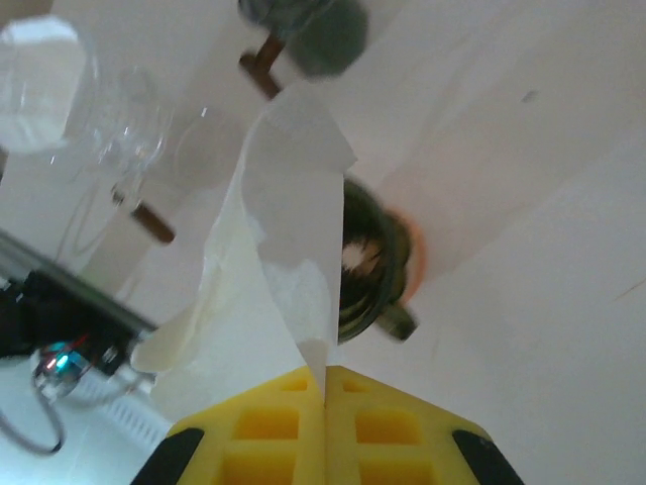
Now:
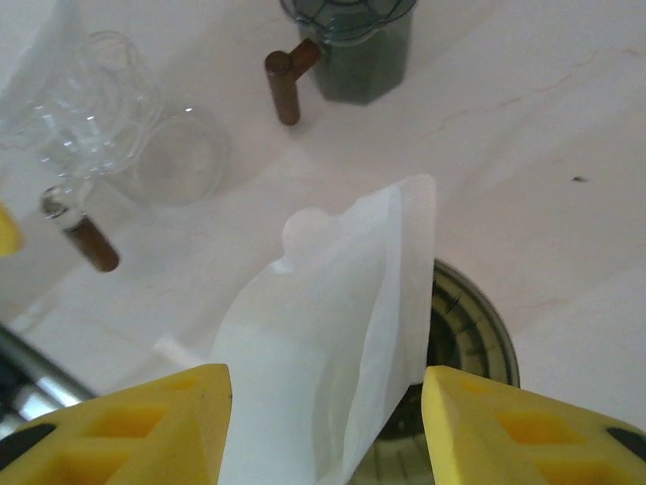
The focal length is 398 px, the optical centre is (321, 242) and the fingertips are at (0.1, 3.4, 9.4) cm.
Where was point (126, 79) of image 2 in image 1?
[148, 98]
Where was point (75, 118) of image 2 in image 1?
[115, 130]
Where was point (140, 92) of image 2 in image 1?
[157, 105]
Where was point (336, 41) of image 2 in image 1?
[287, 31]
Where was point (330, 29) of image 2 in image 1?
[282, 22]
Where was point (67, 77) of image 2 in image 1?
[104, 104]
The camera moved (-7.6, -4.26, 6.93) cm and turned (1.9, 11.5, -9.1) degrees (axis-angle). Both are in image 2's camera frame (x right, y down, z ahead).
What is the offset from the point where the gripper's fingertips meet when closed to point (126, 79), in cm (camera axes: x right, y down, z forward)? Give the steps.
Same point in image 1: (148, 98)
Lens distortion: small
With the camera's turn undone = (148, 98) rotated by (-1.9, -11.5, 9.1) degrees = (74, 63)
Parallax in x = 74 - 126 = -52 px
Pixels from centre = 74 - 321 = -247 px
Depth = (focal length × move right - pixels from centre × move ahead) / parallax = (398 × (-7.6) - (-247) × 6.93) / (-52) = (-3024.8 - (-1711.71)) / (-52) = -1313.09 / (-52) = 25.3 cm
Right of the camera ≈ -12.5 cm
Down from the camera ≈ -10.4 cm
From the fingertips = (right, down, depth) - fingertips = (-12.5, -10.4, 25.3) - (0.1, 3.4, 9.4) = (-12.6, -13.8, 15.9) cm
Between the fingers? no
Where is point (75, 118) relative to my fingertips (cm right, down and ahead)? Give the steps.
Same point in image 1: (115, 130)
Lens distortion: small
With the camera's turn undone = (115, 130) rotated by (-1.9, -11.5, 9.1) degrees = (27, 89)
Parallax in x = 27 - 75 = -48 px
Pixels from centre = 27 - 321 = -294 px
Depth = (focal length × move right - pixels from centre × move ahead) / parallax = (398 × (-7.6) - (-294) × 6.93) / (-48) = (-3024.8 - (-2037.42)) / (-48) = -987.38 / (-48) = 20.6 cm
Right of the camera ≈ -12.9 cm
Down from the camera ≈ -6.5 cm
From the fingertips = (right, down, depth) - fingertips = (-12.9, -6.5, 20.6) - (0.1, 3.4, 9.4) = (-13.0, -9.9, 11.2) cm
Between the fingers? no
